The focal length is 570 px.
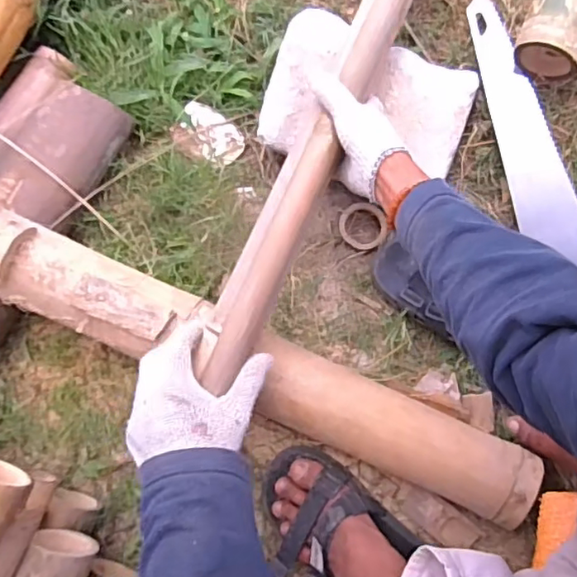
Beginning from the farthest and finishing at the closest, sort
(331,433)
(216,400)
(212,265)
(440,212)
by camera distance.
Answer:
(212,265) → (331,433) → (216,400) → (440,212)

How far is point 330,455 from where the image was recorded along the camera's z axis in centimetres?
74.3

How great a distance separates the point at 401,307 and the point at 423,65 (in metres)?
0.312

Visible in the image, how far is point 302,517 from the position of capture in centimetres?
70.9

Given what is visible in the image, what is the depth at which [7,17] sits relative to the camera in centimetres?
79.4

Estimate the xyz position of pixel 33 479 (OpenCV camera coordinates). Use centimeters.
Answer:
(-24.2, 18.9, 66.4)

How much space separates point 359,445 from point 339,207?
0.337 meters

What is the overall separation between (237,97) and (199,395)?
44.1 centimetres

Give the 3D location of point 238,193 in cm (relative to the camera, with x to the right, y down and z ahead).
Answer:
(-6.0, -13.6, 82.9)

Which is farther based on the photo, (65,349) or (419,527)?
(65,349)

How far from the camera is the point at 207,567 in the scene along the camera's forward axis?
0.504 m

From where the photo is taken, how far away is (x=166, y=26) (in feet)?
2.755

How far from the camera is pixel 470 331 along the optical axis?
421 mm

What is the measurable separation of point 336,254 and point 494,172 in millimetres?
245

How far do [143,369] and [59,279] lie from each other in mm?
156

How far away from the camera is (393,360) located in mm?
740

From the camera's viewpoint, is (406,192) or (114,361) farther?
(114,361)

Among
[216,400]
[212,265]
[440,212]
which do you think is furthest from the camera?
[212,265]

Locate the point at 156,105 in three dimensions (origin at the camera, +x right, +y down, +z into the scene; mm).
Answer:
(-171, -258, 843)

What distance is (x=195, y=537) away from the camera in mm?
514

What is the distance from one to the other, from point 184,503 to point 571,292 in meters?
0.373

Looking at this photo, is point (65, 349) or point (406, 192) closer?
point (406, 192)

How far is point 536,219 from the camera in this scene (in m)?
0.675
